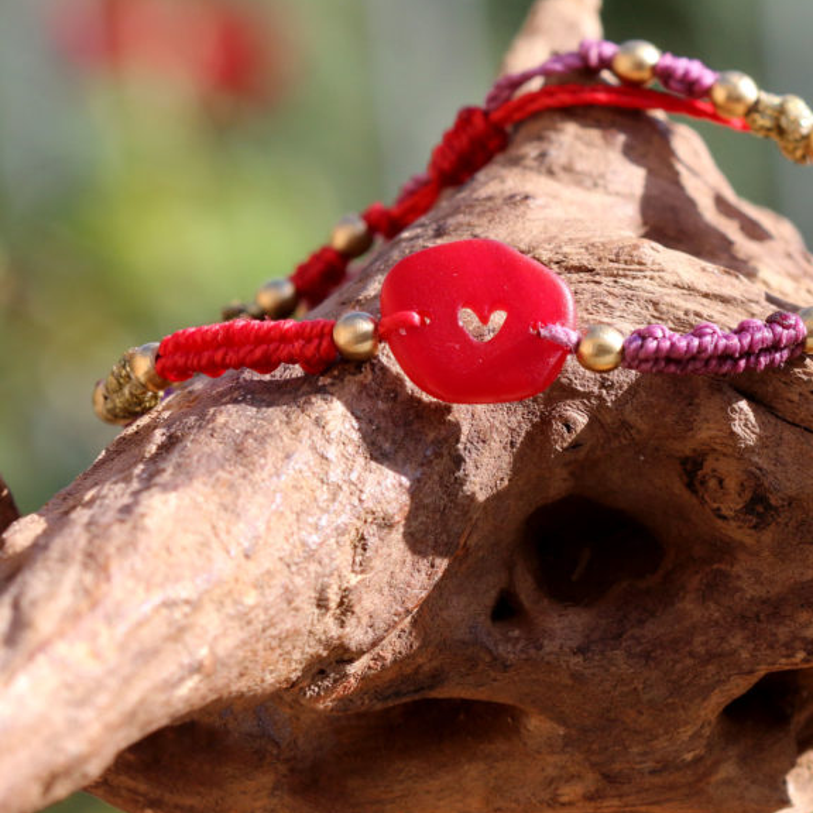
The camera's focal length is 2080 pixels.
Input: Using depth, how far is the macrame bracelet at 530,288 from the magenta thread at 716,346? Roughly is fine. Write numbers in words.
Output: fifteen millimetres
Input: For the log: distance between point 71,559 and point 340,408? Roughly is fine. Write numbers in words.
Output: twenty-five millimetres
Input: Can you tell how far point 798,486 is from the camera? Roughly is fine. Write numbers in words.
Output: one hundred fifty-nine millimetres
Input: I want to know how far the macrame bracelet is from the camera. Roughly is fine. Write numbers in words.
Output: one hundred fifty-nine millimetres
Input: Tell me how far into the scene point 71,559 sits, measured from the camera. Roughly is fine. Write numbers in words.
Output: one hundred forty-one millimetres
